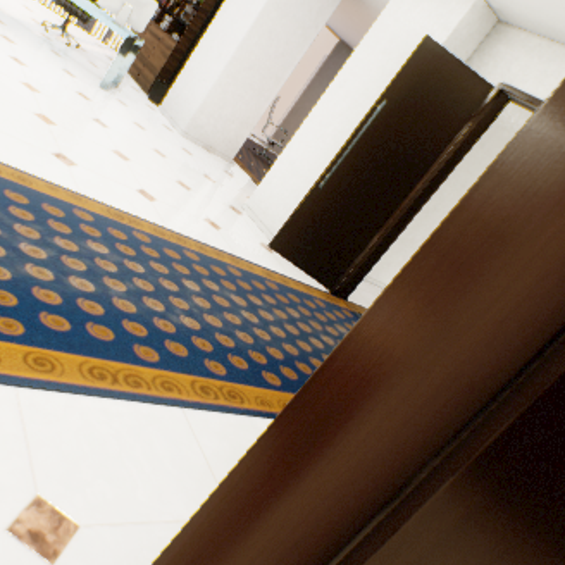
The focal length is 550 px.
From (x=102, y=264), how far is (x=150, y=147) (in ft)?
10.9

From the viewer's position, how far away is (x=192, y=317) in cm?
319

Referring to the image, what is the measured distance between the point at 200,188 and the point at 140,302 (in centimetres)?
316

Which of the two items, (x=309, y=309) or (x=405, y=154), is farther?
(x=405, y=154)

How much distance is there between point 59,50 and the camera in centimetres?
720

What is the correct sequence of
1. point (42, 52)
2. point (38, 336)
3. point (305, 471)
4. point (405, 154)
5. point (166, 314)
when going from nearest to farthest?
1. point (305, 471)
2. point (38, 336)
3. point (166, 314)
4. point (405, 154)
5. point (42, 52)

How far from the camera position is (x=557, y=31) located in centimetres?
465

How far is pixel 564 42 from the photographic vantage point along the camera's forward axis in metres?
4.74

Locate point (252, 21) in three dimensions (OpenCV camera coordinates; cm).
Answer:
(-42, -350, 727)

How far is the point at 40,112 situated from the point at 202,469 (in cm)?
365

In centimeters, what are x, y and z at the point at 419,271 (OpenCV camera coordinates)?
(22, -2, 91)

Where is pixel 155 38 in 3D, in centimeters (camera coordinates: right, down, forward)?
(-212, -405, 894)

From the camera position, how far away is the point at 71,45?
26.6 ft

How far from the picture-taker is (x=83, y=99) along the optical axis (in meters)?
5.87

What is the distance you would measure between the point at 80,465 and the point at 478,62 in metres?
5.09

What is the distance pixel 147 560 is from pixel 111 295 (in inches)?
57.0

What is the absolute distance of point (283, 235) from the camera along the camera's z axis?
5.60 metres

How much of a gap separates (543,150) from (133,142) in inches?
213

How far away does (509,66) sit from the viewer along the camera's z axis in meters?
5.08

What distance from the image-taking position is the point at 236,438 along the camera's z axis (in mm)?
2511

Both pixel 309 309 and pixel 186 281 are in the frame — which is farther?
pixel 309 309

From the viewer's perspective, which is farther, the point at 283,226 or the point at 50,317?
the point at 283,226

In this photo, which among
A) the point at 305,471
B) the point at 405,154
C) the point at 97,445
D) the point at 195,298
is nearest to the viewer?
the point at 305,471
